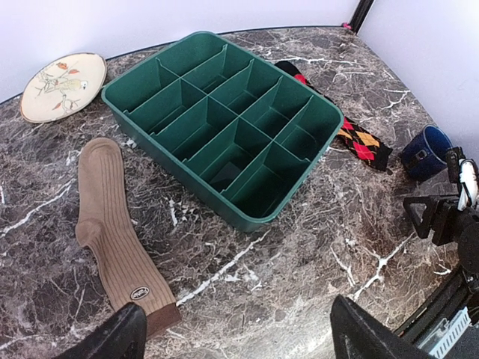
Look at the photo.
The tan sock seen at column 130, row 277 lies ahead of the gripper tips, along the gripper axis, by 16.0 centimetres.
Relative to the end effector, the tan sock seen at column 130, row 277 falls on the left.
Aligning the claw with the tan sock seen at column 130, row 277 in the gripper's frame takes 13.7 centimetres left and 15.0 centimetres down.
